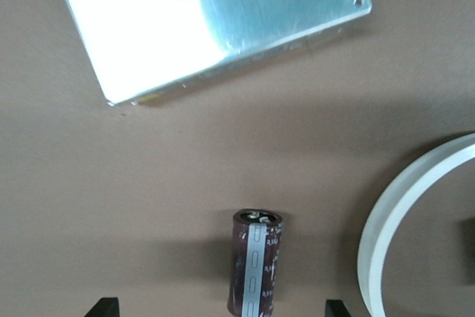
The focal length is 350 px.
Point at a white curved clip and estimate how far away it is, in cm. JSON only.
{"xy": [432, 167], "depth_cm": 18.6}
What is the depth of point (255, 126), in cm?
20.7
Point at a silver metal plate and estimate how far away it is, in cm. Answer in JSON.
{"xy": [157, 27], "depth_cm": 15.9}
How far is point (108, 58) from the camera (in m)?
0.162
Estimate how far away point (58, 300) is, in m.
0.240
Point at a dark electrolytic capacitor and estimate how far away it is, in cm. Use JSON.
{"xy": [257, 228], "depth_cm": 19.5}
